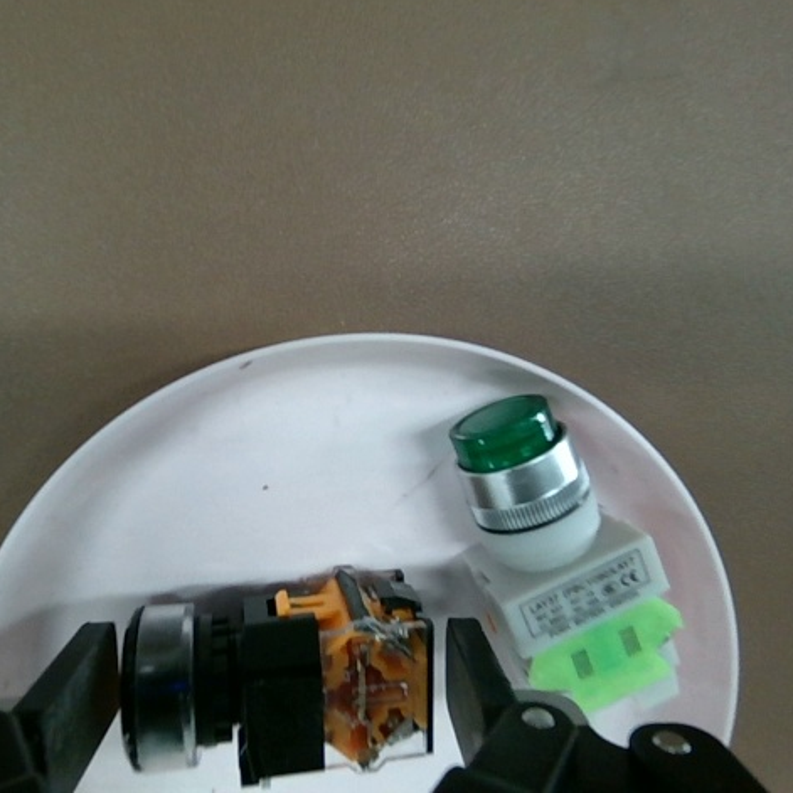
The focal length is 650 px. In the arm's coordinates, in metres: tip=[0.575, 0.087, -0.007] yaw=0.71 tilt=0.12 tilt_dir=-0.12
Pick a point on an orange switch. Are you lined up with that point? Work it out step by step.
Orange switch: pixel (287, 689)
Where the gripper would land: (284, 642)
Gap right in the picture ≈ 0.000 m
Gap up in the picture ≈ 0.005 m, ignoring height (the point only appears below the landing spot because of the viewpoint)
Picture right, in the arm's axes = (cos(yaw), sin(yaw)) = (cos(0.71), sin(0.71)) = (0.758, 0.652)
Picture up, in the arm's axes = (-sin(yaw), cos(yaw)) = (-0.652, 0.758)
Move = gap right × picture right + gap up × picture up = 0.000 × (0.758, 0.652) + 0.005 × (-0.652, 0.758) = (-0.003, 0.004) m
New position = tip + move = (0.575, 0.087) + (-0.003, 0.004) = (0.572, 0.091) m
Distance to move = √((-0.003)² + 0.004²) = 0.005 m
Lined up (within 0.02 m)? 0.005 < 0.02, so yes
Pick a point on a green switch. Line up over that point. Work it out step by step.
Green switch: pixel (548, 549)
Where the gripper would land: (284, 642)
Gap right in the picture ≈ 0.058 m
Gap up in the picture ≈ 0.032 m
Picture right, in the arm's axes = (cos(yaw), sin(yaw)) = (cos(0.71), sin(0.71)) = (0.758, 0.652)
Picture up, in the arm's axes = (-sin(yaw), cos(yaw)) = (-0.652, 0.758)
Move = gap right × picture right + gap up × picture up = 0.058 × (0.758, 0.652) + 0.032 × (-0.652, 0.758) = (0.023, 0.062) m
New position = tip + move = (0.575, 0.087) + (0.023, 0.062) = (0.598, 0.149) m
Distance to move = √(0.023² + 0.062²) = 0.066 m
Lined up already (within 0.02 m)? 0.066 ≥ 0.02, so no
